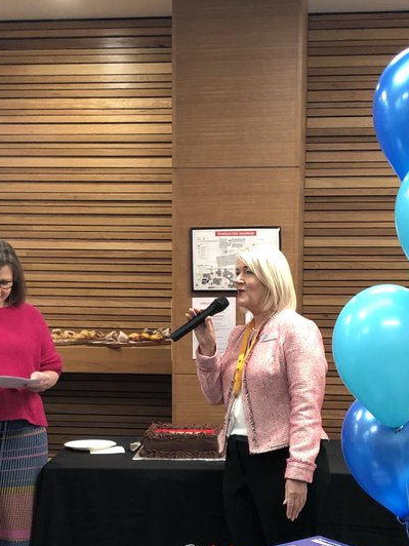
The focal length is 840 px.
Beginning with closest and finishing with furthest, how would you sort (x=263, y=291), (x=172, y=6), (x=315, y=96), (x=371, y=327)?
(x=371, y=327), (x=263, y=291), (x=172, y=6), (x=315, y=96)

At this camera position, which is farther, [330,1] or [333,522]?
[330,1]

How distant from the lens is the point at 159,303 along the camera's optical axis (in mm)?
5775

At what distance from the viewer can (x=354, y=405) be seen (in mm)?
2627

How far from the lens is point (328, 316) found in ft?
18.6

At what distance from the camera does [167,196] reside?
19.0 feet

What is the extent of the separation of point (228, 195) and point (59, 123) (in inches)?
68.8

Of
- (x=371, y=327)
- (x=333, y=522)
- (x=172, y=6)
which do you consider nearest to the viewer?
(x=371, y=327)

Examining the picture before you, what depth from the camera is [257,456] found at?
2.97m

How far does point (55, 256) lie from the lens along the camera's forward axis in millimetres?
5855

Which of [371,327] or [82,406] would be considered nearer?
[371,327]

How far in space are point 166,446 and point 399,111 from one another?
1.92m

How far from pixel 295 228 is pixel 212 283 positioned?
54 centimetres

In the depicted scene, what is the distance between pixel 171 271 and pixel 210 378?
2407 mm

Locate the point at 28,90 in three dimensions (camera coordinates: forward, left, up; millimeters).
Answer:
(5886, 1191, 1212)

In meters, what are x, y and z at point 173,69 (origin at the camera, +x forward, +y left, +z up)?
(4.67, 0.17, 1.07)

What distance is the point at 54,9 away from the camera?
5662 millimetres

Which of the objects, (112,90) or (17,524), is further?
(112,90)

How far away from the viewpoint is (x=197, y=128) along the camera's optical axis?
15.3ft

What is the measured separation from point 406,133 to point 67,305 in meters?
3.68

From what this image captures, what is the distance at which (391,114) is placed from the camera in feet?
8.43

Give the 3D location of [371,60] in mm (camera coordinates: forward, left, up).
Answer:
(5664, -1070, 1346)

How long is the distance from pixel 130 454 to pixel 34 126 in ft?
9.36
